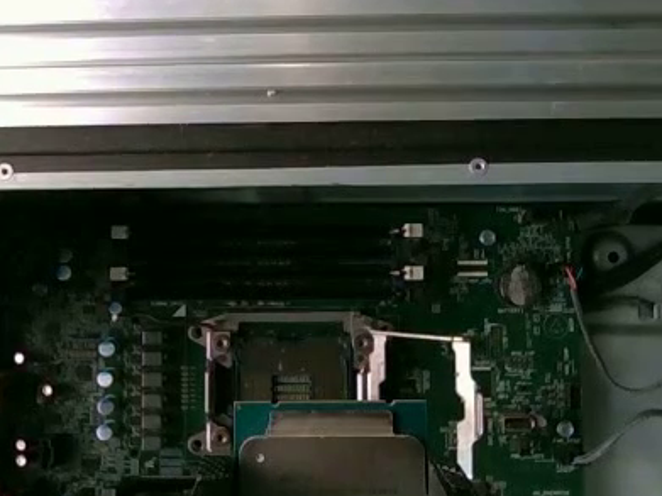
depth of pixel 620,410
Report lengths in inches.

14.1 inches from the camera.

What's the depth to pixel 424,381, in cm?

I'd say 34.0 centimetres.

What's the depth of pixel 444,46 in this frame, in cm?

36.6 centimetres.

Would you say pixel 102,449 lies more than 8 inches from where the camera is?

Yes

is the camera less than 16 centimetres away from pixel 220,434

No

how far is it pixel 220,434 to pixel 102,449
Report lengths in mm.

The distance is about 61 millimetres.

